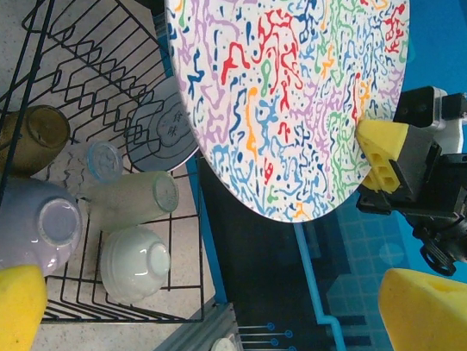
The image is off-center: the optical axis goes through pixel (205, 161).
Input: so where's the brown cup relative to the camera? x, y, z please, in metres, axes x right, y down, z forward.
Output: (-0.169, -0.035, 0.352)
